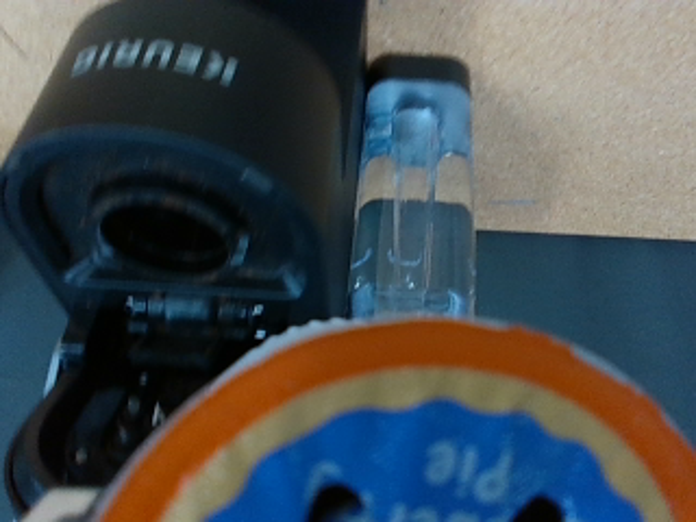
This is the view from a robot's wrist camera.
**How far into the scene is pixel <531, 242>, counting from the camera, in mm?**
662mm.

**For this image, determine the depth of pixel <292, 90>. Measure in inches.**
9.7in.

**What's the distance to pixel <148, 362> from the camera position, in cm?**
27.0cm.

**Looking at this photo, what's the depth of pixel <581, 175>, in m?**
0.590m.

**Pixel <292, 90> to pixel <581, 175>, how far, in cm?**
40.9cm.

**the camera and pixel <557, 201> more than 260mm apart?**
Yes.

